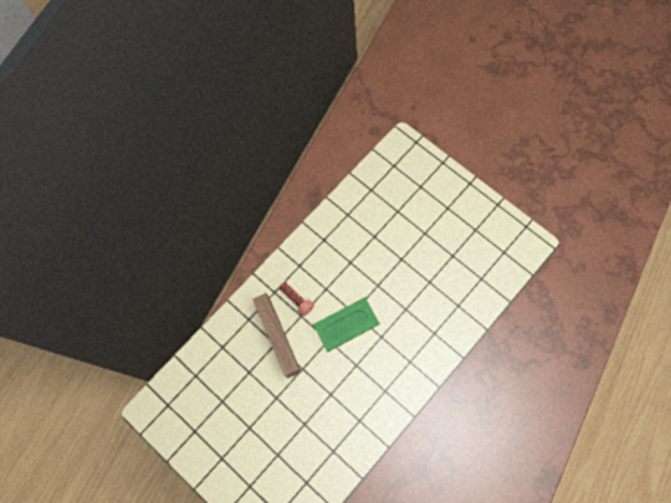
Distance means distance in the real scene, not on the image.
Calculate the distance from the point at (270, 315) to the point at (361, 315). 13 centimetres
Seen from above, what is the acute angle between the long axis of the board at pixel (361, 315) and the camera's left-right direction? 27°
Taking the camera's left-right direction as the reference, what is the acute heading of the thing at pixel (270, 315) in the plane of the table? 66°
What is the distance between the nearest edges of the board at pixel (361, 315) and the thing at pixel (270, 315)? 4 centimetres
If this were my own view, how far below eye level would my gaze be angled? 72°
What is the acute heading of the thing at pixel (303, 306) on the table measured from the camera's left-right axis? 44°
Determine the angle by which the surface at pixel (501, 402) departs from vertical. 90°
